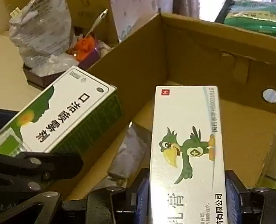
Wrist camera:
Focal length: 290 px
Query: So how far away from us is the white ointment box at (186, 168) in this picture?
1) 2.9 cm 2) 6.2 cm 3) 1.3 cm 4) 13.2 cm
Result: 4
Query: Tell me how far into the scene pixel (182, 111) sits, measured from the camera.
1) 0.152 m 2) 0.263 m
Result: 1
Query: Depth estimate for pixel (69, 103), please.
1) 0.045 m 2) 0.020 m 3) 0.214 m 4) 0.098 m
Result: 3
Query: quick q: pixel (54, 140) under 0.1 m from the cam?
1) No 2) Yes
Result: 1
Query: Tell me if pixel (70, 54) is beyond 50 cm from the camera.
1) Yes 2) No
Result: 1
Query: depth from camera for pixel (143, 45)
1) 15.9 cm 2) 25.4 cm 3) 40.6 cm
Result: 3
